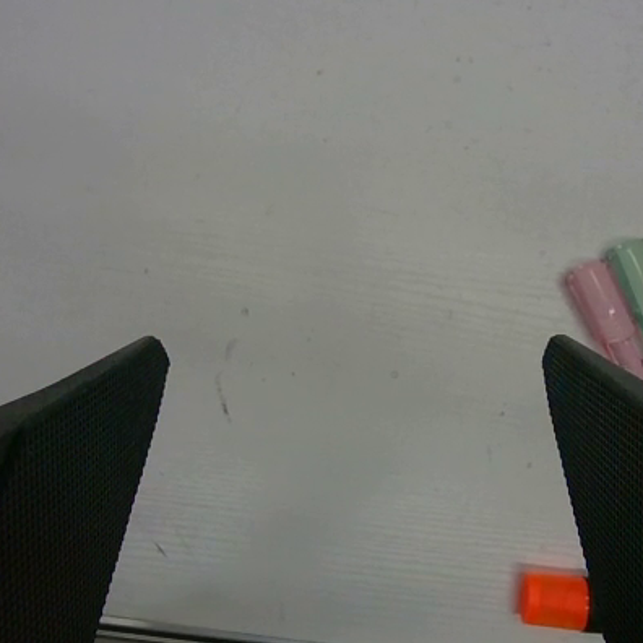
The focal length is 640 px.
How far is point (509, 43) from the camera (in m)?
0.398
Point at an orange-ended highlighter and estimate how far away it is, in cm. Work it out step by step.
Pixel: (554, 599)
Edge pixels: (557, 627), (562, 574)
Span in pixels = sqrt((562 - 557)^2 + (627 - 574)^2) = 53 px
Real span ≈ 2.6 cm
Distance from the camera = focal length * real span / span in pixels = 640 * 2.6 / 53 = 31.4 cm
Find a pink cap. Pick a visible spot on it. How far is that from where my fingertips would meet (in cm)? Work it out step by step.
Where the fingertips would meet: pixel (347, 385), depth ≈ 14.8 cm
Pink cap: pixel (590, 283), depth ≈ 36.6 cm
Ahead = object depth - fingertip depth = 36.6 - 14.8 = 21.8 cm
Right of the fingertips ≈ 12.9 cm
Down from the fingertips ≈ -2.3 cm
Straight-line distance = sqrt(ahead^2 + right^2 + down^2) = sqrt(21.8^2 + 12.9^2 + (-2.3)^2) = 25.4 cm
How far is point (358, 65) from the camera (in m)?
0.390
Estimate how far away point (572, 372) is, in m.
0.129
